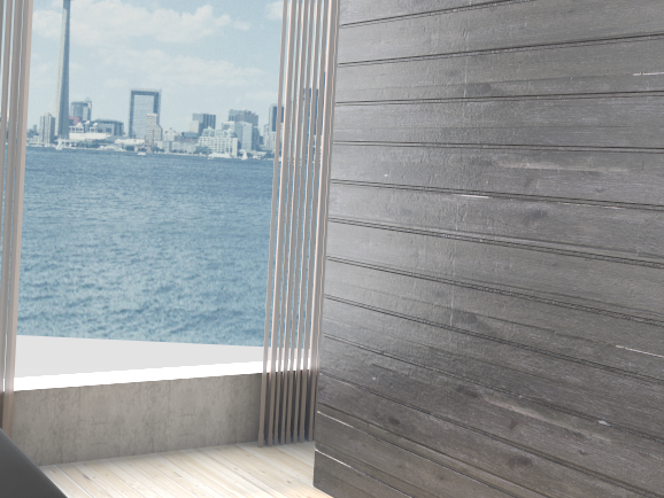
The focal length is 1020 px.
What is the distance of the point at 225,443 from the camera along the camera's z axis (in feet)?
12.6

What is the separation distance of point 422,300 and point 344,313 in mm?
400

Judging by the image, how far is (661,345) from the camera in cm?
224

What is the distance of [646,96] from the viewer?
227 cm

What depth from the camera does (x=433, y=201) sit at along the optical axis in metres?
2.89

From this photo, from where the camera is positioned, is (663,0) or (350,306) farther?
(350,306)

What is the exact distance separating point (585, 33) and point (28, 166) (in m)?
31.3

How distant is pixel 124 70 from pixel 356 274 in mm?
29922

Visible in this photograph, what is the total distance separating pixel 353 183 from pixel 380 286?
0.36m

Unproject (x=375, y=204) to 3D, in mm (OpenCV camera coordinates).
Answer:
(132, -136, 3121)

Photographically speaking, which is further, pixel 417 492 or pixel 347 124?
pixel 347 124

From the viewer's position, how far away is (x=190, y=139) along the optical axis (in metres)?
32.1

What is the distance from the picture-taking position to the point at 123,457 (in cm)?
360

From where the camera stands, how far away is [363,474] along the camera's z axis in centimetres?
317

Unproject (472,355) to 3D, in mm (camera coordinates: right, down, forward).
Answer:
(376, 283, 2753)

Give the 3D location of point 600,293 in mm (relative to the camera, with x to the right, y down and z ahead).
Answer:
(622, 102, 2383)

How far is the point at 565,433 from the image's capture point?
2478mm

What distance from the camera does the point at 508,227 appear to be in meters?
2.64

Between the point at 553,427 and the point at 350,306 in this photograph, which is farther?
the point at 350,306

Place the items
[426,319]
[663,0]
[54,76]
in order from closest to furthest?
[663,0] < [426,319] < [54,76]

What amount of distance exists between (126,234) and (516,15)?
30.5 metres

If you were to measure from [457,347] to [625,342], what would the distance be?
578mm

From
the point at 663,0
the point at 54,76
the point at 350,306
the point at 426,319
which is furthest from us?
the point at 54,76
